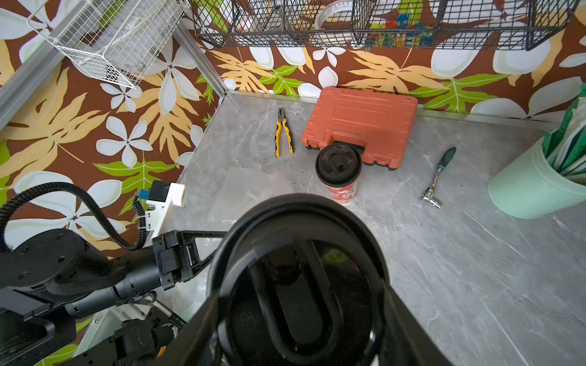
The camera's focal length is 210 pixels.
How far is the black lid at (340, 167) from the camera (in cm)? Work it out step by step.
True size: about 8.2 cm
Edge pixels: (325, 147), (351, 182)
Apparent size = sqrt((351 - 325)^2 + (182 - 147)^2) = 44 px
Distance = focal length * true size / apparent size = 210 * 8.2 / 44 = 39.1 cm
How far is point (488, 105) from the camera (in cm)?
51.1
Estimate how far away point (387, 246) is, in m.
0.476
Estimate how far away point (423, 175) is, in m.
0.509
